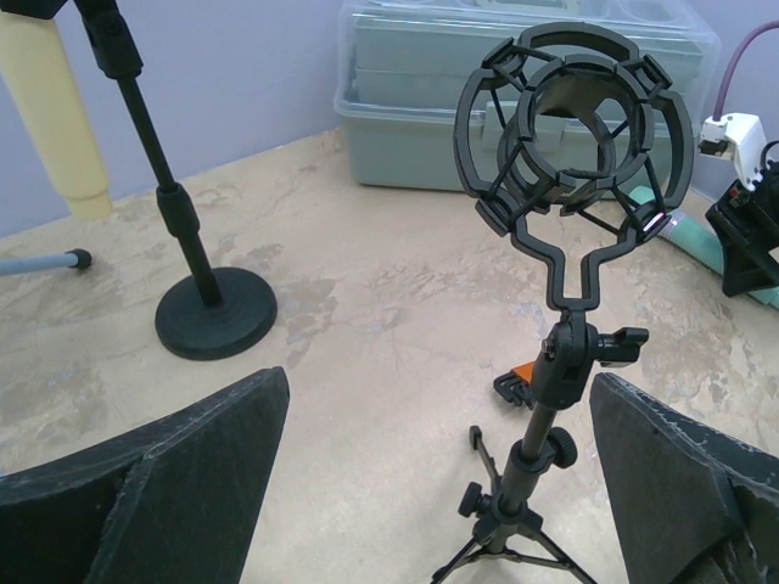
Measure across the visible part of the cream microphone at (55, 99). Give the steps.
Real size ≈ 3.4 cm
Opposite edges: (21, 115), (77, 89)
Apparent size = sqrt((77 - 21)^2 + (115 - 89)^2) = 62 px
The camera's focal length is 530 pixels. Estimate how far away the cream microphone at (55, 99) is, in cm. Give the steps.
Distance = focal length * real size / apparent size = 530 * 3.4 / 62 = 29.1 cm
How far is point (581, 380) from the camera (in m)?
0.20
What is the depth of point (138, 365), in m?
0.47
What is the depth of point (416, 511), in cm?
40.1
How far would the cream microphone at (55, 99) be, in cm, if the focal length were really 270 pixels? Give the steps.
Distance = focal length * real size / apparent size = 270 * 3.4 / 62 = 14.8 cm
